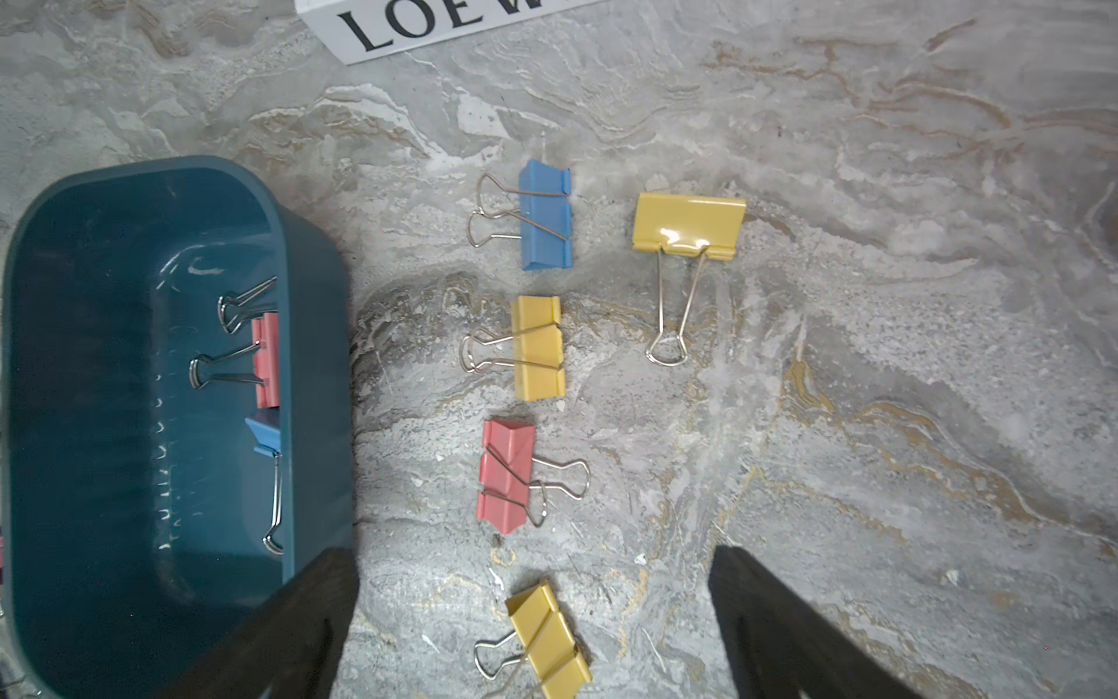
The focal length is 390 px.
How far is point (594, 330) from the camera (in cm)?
21.7
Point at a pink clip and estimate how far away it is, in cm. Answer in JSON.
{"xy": [265, 326], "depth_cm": 22.4}
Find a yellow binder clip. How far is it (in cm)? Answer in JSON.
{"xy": [681, 224], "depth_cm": 19.6}
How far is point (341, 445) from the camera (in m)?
0.210
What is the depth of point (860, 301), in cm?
19.5
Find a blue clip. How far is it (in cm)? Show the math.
Location: (545, 231)
Endpoints: (522, 215), (571, 213)
Apparent span = sqrt((571 - 522)**2 + (215 - 213)**2) = 49 px
Actual span ~ 2.8 cm
Distance = focal length * actual span / apparent span = 390 * 2.8 / 49 = 22.3 cm
